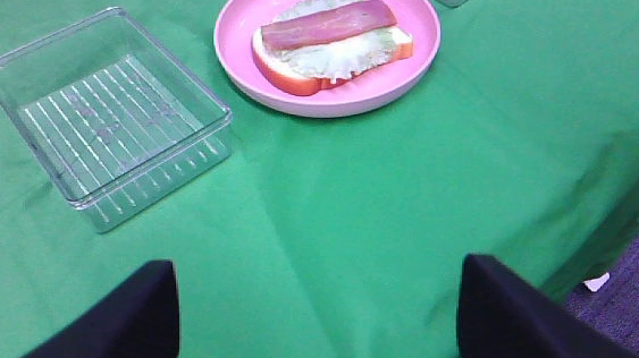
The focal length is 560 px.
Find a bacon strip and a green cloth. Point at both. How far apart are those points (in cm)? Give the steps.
Bacon strip: pixel (336, 24), depth ~ 52.1 cm
Green cloth: pixel (530, 152), depth ~ 46.0 cm
Gap in the image plane ~ 19.6 cm
Depth gap = 52.1 - 46.0 = 6.1 cm
Distance = sqrt(gap in the image plane**2 + depth gap**2) = sqrt(19.6**2 + 6.1**2) = 20.5 cm
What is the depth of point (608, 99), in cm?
49.6
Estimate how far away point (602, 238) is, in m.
0.505
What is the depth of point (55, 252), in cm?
41.1
